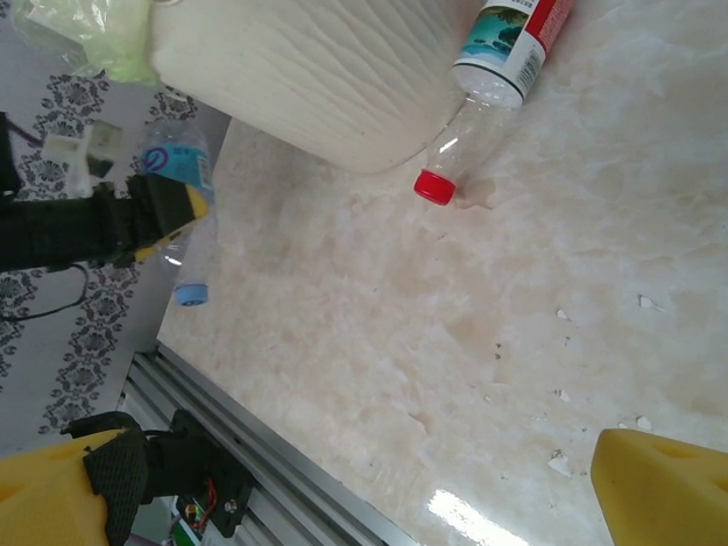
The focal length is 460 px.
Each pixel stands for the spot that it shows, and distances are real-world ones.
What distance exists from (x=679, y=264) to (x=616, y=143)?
0.097 meters

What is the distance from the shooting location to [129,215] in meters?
0.400

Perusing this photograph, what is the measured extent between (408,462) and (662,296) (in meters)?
0.221

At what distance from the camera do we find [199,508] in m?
0.537

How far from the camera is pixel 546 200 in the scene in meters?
0.343

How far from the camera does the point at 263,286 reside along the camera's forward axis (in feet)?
1.868

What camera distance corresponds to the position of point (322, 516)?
41.9 centimetres

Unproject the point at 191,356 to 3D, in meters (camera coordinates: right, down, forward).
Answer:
(-0.246, 0.120, 0.652)

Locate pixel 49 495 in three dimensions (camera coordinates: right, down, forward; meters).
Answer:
(-0.047, 0.033, 0.067)

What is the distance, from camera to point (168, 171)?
0.448m

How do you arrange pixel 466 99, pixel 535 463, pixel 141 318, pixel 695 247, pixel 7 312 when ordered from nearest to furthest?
1. pixel 695 247
2. pixel 535 463
3. pixel 466 99
4. pixel 7 312
5. pixel 141 318

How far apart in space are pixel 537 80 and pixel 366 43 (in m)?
0.146

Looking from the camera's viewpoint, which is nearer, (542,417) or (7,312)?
(542,417)

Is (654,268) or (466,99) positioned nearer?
(654,268)

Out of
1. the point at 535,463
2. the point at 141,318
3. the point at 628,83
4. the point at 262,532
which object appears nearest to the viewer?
the point at 535,463

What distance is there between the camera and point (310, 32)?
12.39 inches

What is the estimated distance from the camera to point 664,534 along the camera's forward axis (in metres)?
0.072

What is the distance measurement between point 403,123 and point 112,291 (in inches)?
23.06

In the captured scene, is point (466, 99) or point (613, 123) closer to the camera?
point (613, 123)

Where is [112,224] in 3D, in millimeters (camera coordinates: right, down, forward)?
(-215, -42, 390)

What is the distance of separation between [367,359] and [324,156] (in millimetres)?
204

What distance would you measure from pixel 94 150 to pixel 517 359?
16.04 inches

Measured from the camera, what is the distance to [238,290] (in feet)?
1.995
